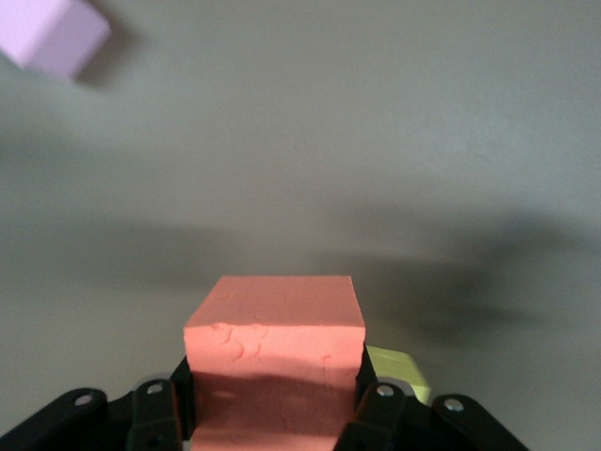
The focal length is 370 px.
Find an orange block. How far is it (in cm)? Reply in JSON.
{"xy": [274, 343], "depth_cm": 12.3}
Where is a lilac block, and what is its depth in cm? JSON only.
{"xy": [51, 37], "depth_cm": 26.4}
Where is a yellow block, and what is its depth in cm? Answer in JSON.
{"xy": [391, 364], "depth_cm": 35.4}
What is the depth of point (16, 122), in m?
0.312
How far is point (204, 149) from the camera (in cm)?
32.7
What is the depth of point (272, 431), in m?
0.128
